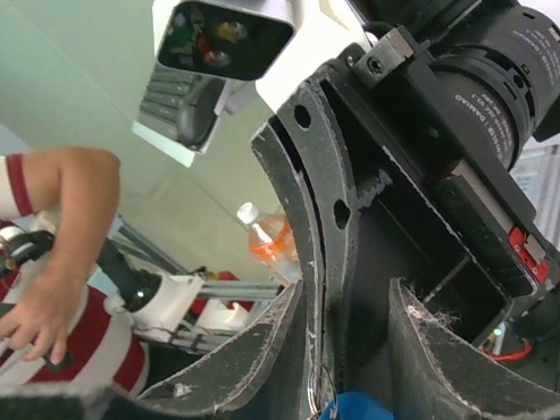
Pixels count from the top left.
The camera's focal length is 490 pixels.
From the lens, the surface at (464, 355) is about 3 in away.
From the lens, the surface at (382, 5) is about 8 in away.
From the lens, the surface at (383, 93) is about 6 in away.
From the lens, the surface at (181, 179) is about 70 in away.
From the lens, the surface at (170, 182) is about 71 in away.
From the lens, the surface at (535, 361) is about 20 in away.
